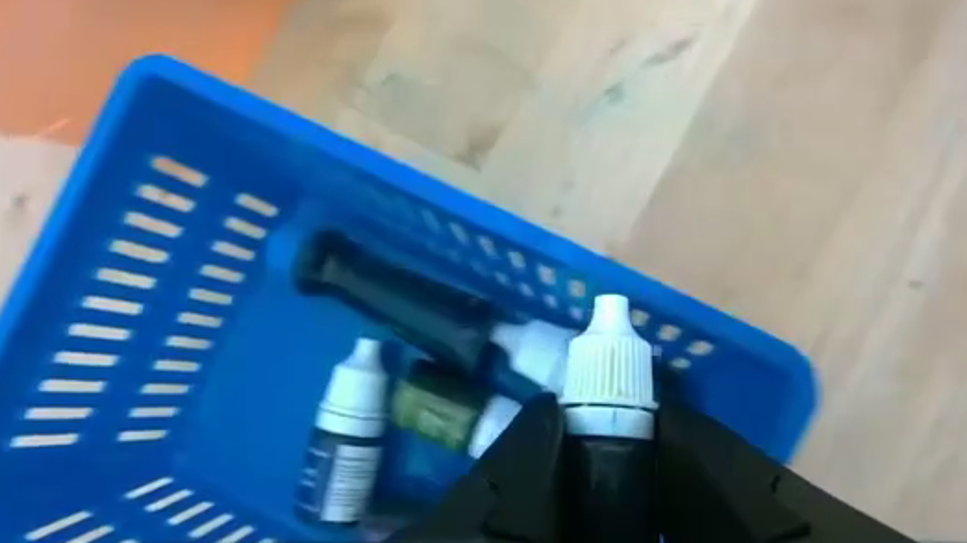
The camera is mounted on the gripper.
Along the camera's viewing axis, the white dropper cap at pixel x=610, y=371 is 4 inches out.
